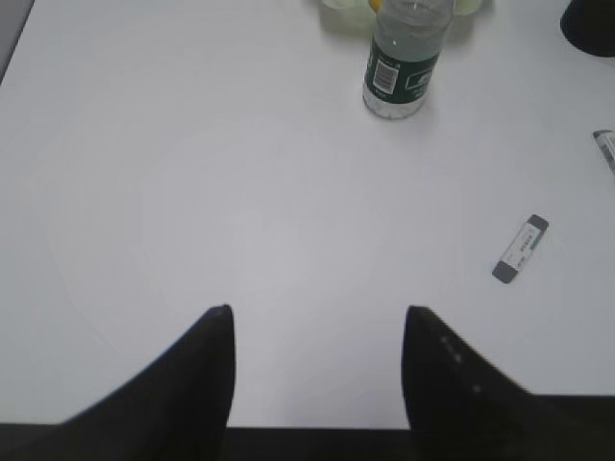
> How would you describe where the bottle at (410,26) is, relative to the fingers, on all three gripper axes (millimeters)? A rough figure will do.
right 73, then up 79, then forward 285
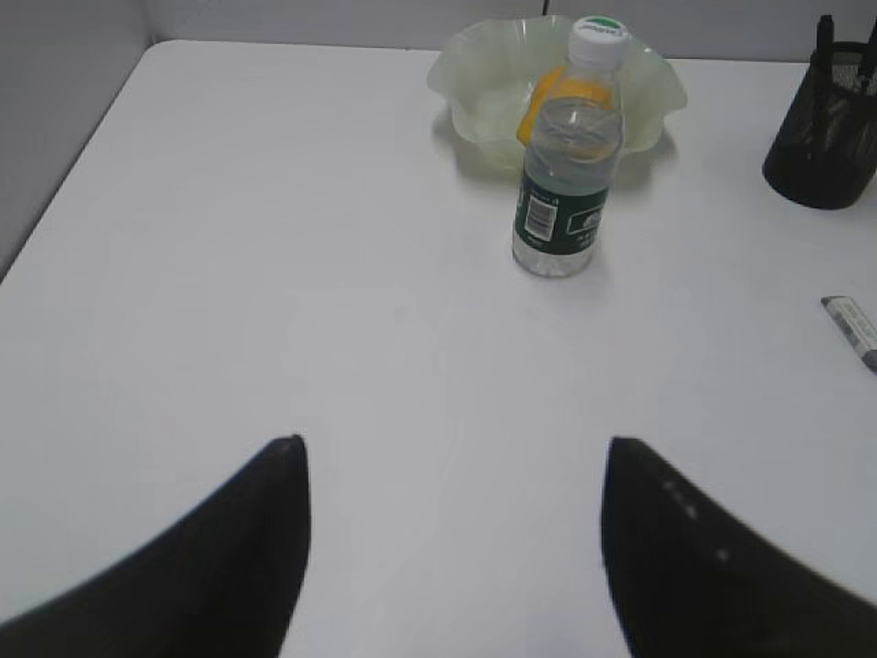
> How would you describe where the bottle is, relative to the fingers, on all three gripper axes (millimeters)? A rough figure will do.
right 78, then up 25, then forward 312
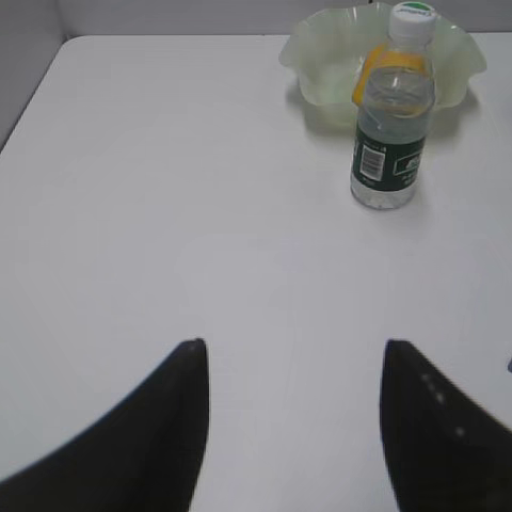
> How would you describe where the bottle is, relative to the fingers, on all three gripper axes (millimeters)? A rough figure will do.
right 83, then up 33, then forward 306
